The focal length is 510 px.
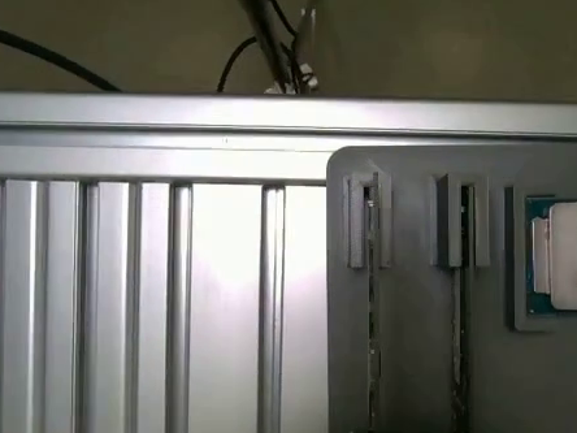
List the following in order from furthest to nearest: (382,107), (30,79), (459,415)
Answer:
(30,79), (382,107), (459,415)

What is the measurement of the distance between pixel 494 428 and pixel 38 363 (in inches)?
7.70

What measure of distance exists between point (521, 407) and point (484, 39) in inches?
41.27

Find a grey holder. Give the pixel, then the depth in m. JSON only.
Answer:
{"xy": [571, 419], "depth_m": 0.194}

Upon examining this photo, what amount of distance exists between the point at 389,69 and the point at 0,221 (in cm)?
97.5

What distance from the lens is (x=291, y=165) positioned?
22.2cm

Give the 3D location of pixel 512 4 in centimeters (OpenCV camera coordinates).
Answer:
(48.1, -45.4, 108.6)

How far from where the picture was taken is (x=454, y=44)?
3.568 ft

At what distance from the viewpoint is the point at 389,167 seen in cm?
20.9

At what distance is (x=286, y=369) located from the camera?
8.43 inches

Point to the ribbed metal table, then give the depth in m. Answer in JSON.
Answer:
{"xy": [117, 328], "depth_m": 0.224}

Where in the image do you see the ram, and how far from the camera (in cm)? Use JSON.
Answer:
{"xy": [373, 315], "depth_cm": 20.5}

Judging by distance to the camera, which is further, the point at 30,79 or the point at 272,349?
the point at 30,79

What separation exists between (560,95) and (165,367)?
1099 mm

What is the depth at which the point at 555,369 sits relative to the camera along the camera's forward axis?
0.644 ft

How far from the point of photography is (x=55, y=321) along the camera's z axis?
226mm

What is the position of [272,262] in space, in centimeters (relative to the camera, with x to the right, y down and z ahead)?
(-0.7, 2.0, 22.2)

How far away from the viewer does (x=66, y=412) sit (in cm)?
22.3

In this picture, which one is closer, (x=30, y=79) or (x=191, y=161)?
(x=191, y=161)

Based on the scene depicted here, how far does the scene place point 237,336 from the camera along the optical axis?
8.63 inches
